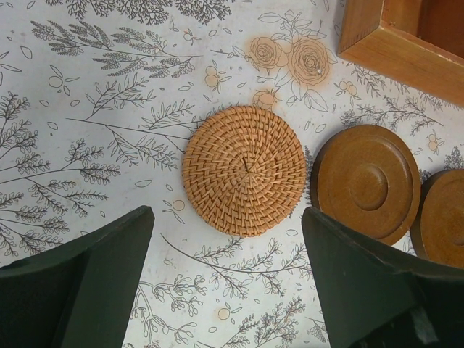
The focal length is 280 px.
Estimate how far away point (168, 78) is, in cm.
20.6
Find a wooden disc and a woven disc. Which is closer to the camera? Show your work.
Wooden disc: at (365, 175), depth ≈ 24.6 cm
Woven disc: at (243, 166), depth ≈ 21.4 cm
Depths: 21.4 < 24.6
Closer to the camera: woven disc
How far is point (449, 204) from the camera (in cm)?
26.8
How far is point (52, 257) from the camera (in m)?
0.082
